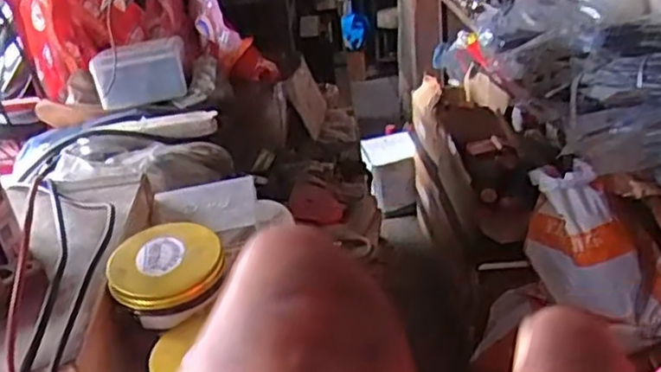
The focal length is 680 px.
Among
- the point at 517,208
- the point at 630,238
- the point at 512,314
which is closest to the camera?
the point at 630,238

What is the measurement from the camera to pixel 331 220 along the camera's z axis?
0.865 m

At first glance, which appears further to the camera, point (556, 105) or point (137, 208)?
point (556, 105)

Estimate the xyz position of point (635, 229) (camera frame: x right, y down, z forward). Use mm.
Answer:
(547, 78, 1229)

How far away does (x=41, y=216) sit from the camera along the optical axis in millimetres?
575

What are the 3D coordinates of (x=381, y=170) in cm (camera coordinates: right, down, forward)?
(19.7, -5.8, 261.8)

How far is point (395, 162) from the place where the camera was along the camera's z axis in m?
2.621

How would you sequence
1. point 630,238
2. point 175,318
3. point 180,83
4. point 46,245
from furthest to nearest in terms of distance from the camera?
point 630,238 > point 180,83 > point 46,245 > point 175,318

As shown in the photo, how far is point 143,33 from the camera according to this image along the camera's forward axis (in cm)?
101.8

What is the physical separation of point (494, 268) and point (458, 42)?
1.209m

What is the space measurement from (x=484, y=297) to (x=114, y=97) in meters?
0.960

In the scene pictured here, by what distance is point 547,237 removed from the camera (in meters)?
1.366

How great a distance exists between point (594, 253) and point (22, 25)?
100.6cm

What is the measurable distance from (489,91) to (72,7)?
1.563 metres

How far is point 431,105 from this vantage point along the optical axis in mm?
2180

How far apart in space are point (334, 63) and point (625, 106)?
1.818ft

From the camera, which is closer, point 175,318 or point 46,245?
point 175,318

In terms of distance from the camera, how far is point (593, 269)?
1.256 m

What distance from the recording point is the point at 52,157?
829mm

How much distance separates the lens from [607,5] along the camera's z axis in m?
1.905

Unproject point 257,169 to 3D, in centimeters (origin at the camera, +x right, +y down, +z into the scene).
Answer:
(-10.3, -2.3, 96.5)

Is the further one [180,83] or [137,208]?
[180,83]

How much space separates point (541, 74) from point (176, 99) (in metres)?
0.965
